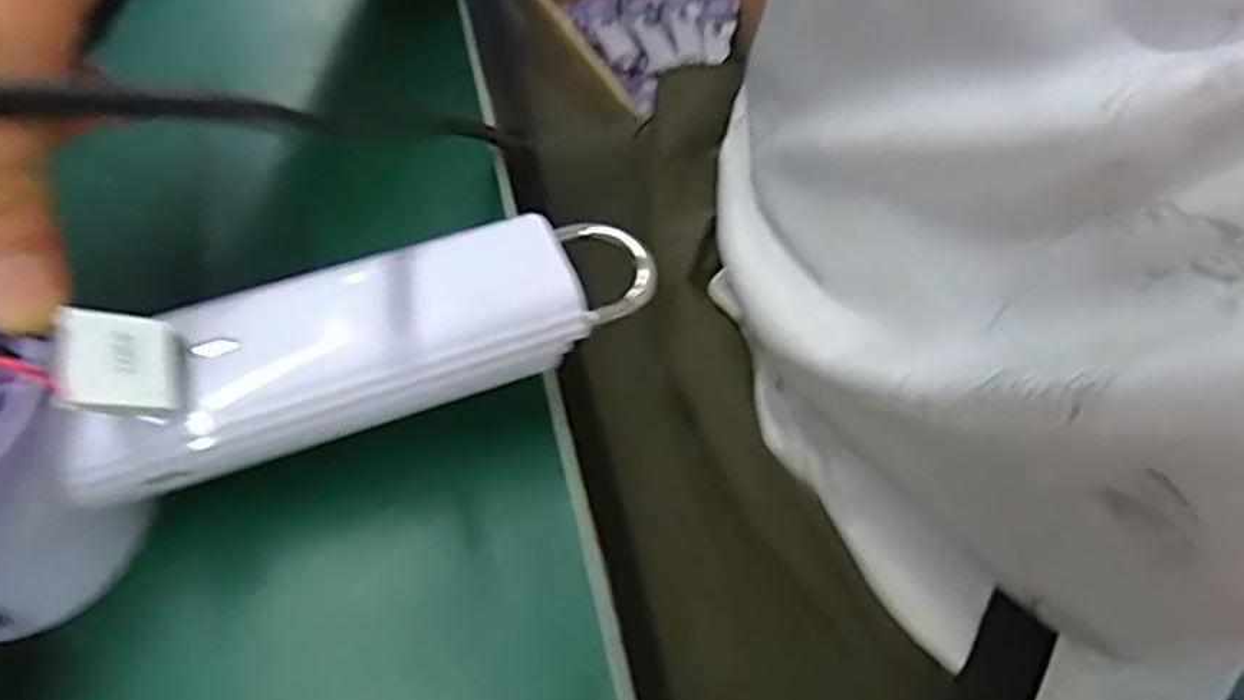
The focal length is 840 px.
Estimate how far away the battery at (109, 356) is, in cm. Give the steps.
Edge pixels: (52, 365), (181, 365)
Real size ≈ 2.6 cm
Apparent size = 181 - 52 = 129 px
Distance from the camera = focal length · real size / apparent size = 840 · 2.6 / 129 = 16.9 cm
